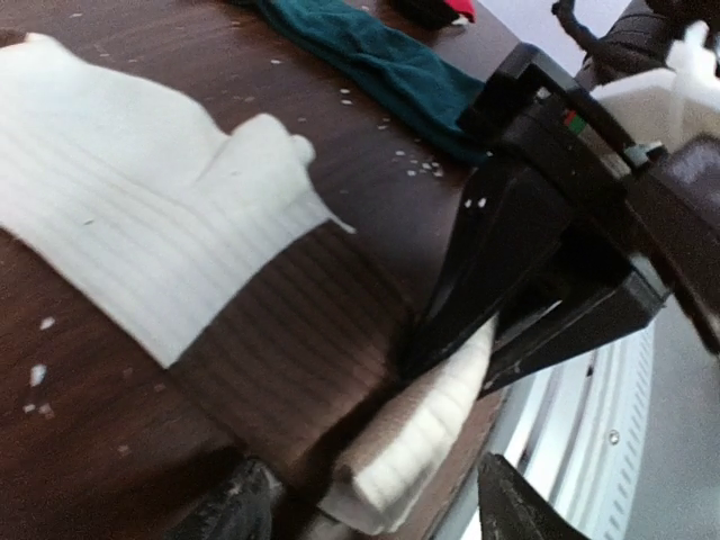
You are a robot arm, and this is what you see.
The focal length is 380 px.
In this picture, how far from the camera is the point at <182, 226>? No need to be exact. About 0.11 metres
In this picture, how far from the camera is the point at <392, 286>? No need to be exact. About 0.15 metres
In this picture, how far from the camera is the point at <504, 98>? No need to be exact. About 0.10 metres
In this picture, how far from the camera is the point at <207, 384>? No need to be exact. About 0.10 metres
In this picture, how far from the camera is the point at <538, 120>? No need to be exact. About 0.08 metres
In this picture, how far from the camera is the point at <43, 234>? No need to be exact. About 0.09 metres
